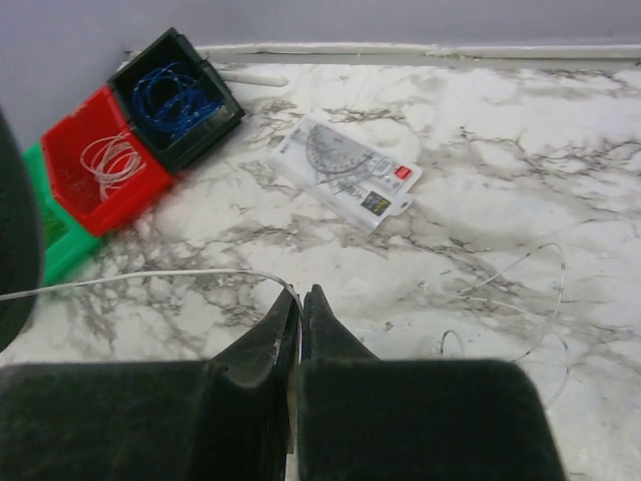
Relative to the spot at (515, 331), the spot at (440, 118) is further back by 108 mm.
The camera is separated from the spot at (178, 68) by 551 mm.
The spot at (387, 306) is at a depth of 336 mm.
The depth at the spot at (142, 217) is 508 mm.
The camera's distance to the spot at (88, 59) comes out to 720 mm.
